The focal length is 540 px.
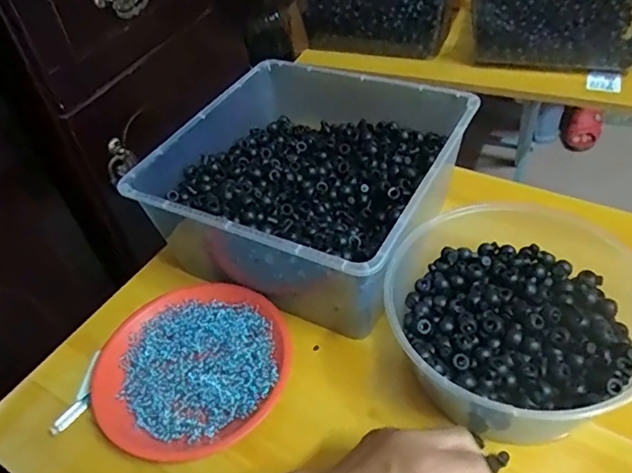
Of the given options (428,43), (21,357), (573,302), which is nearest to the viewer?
(573,302)

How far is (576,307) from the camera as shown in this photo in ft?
1.643

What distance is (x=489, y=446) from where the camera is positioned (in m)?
0.468

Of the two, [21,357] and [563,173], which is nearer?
[21,357]

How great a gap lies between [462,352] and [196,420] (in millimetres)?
254

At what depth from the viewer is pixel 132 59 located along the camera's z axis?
0.689 m

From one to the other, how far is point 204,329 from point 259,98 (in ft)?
1.104

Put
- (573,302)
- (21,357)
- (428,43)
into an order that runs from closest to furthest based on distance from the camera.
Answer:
(573,302) → (21,357) → (428,43)

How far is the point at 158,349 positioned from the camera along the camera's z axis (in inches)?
22.15

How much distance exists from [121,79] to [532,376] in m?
0.584

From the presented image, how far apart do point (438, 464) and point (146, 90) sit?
0.594 metres

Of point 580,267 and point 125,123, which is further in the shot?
point 125,123

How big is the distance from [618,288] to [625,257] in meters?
0.031

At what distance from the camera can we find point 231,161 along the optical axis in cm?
69.2

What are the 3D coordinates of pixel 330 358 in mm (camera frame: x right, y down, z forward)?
(15, 127, 555)

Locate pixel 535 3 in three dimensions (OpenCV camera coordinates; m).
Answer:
(0.422, -0.447, 1.030)

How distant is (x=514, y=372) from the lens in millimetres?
460

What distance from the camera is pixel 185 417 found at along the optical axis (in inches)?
20.04

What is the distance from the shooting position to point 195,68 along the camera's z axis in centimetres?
124.1

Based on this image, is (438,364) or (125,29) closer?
(438,364)

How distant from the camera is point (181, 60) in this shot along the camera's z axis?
0.781 m

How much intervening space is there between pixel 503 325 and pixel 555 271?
0.093m

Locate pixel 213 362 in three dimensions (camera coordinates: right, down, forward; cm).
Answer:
(-10.4, 12.8, 54.5)
